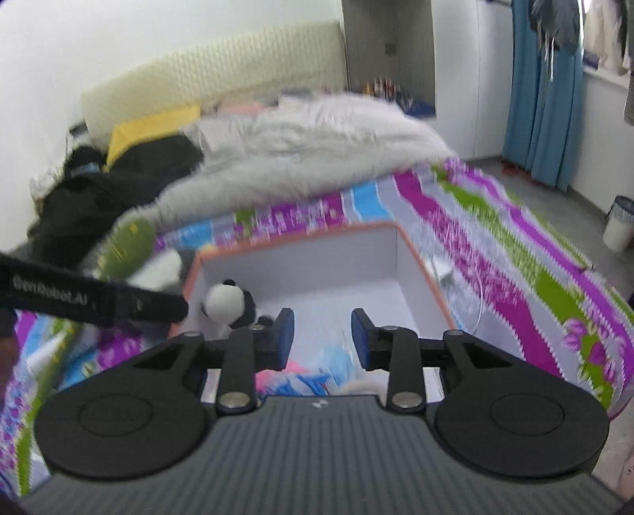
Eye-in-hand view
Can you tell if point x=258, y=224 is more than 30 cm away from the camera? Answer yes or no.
yes

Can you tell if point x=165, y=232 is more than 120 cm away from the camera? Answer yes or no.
no

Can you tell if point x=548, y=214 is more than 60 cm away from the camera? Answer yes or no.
yes

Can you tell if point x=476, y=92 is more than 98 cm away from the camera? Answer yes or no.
yes

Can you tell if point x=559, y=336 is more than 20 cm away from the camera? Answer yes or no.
yes

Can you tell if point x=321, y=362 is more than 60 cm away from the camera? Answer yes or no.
no

